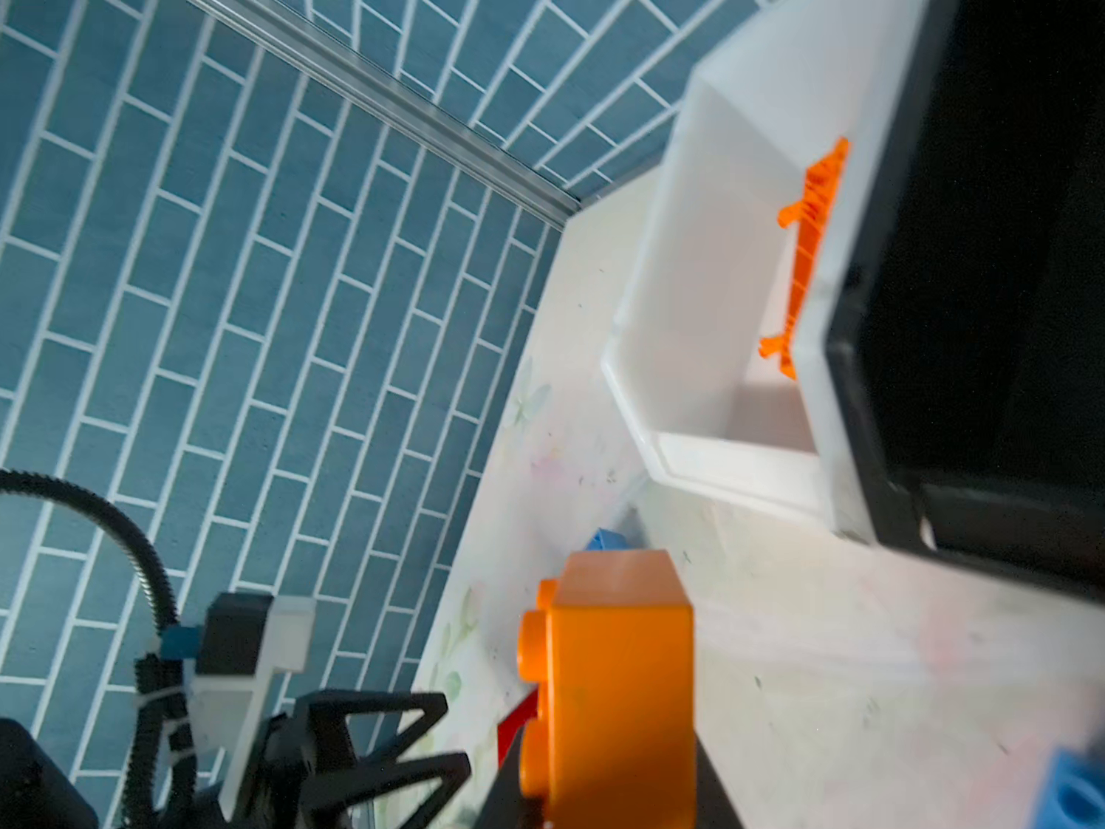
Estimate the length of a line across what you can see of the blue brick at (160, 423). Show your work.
True span ≈ 11.6 cm
Opposite edges: (138, 497), (174, 381)
Span in pixels = √((174 - 138)² + (497 - 381)²) = 121 px
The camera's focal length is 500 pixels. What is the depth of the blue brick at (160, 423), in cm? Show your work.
Depth = focal length × true span / span in pixels = 500 × 11.6 / 121 = 47.9 cm
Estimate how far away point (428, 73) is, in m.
0.490
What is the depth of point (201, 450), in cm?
52.1
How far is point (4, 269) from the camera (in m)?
0.439
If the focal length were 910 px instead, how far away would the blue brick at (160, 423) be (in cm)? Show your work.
Depth = focal length × true span / span in pixels = 910 × 11.6 / 121 = 87.2 cm
